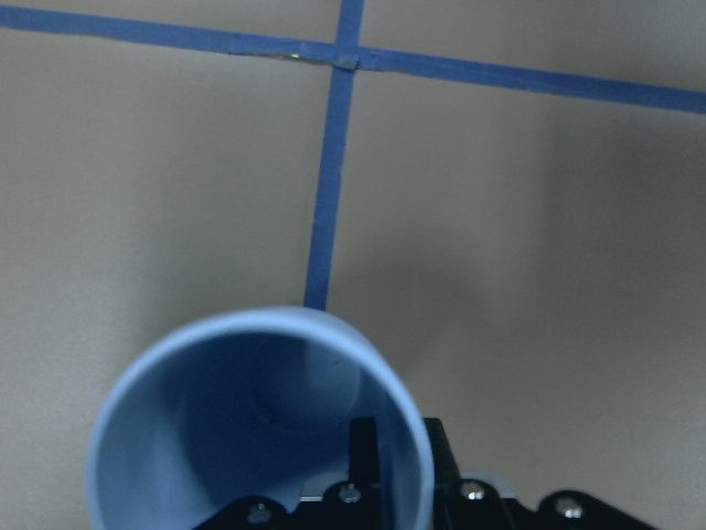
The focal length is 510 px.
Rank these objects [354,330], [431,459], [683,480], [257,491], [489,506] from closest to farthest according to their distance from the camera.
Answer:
[489,506], [431,459], [257,491], [354,330], [683,480]

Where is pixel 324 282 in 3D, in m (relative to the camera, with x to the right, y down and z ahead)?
(-0.014, 0.007, 0.223)

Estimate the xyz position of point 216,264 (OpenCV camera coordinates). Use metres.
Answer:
(-0.060, -0.001, 0.221)

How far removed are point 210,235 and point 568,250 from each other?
15.9cm

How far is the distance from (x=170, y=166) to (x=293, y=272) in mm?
70

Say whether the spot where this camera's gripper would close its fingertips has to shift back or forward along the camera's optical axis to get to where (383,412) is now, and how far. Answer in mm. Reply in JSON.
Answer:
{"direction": "forward", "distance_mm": 20}

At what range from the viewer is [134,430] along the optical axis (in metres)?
0.139

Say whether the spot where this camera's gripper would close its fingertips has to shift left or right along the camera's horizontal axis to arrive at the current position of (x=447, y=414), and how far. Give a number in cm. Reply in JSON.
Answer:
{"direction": "right", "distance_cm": 2.8}

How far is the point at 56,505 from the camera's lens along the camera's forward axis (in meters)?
0.217

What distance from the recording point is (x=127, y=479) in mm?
132

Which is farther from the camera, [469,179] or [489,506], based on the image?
[469,179]

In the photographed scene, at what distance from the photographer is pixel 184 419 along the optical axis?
16.9 cm

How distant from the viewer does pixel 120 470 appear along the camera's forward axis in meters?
0.131

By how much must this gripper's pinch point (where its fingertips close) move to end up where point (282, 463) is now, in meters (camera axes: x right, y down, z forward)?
(-0.040, 0.017, 0.035)

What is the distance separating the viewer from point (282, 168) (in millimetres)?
222

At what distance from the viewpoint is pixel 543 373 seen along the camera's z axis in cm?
22.9

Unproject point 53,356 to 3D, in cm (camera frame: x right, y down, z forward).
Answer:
(-12.8, 3.8, 21.7)

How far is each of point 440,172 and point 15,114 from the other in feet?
0.600

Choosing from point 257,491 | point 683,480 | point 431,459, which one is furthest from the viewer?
point 683,480

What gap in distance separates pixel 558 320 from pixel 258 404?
0.136 meters

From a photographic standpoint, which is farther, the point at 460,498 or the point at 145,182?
the point at 145,182

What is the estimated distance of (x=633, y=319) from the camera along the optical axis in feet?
0.759

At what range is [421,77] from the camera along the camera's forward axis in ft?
0.740

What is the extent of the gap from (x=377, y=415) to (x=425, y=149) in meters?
0.115

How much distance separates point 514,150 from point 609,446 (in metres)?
0.140

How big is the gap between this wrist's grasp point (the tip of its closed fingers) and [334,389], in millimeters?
60

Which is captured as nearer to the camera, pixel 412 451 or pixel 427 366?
pixel 412 451
